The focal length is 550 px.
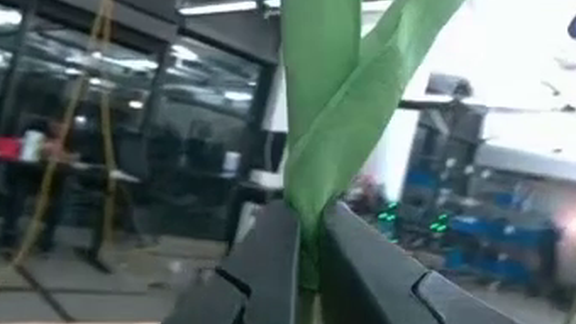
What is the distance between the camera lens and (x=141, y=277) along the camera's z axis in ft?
13.463

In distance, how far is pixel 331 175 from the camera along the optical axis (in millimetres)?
106

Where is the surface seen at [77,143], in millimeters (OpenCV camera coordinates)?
(-1767, -158, 4536)

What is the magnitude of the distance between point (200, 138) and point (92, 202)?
119.8 centimetres

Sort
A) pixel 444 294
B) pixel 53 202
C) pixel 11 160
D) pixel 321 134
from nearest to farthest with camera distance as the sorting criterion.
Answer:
pixel 444 294 → pixel 321 134 → pixel 11 160 → pixel 53 202

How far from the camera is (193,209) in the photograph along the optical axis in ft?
16.564

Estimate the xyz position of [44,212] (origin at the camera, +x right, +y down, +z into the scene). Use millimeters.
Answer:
(-1812, 376, 4043)

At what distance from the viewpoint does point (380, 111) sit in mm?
111

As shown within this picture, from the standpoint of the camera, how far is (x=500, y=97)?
472.3 centimetres

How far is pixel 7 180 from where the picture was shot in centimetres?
393.5

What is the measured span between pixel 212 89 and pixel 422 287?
5.193 m

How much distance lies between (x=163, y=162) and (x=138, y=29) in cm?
119.3

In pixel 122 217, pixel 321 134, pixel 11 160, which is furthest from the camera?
pixel 122 217

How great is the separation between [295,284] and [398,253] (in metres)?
0.017

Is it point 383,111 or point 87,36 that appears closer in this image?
point 383,111

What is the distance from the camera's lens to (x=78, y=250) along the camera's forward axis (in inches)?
172.74

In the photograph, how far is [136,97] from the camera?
4.790 metres

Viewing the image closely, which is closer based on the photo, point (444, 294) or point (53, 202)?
point (444, 294)

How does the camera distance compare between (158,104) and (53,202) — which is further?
(158,104)

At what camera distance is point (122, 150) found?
15.449 ft

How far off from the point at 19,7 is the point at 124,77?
3.258 ft

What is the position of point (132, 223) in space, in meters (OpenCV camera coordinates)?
(-1.317, 0.512, 4.648)

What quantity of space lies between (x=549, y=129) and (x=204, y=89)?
9.906ft
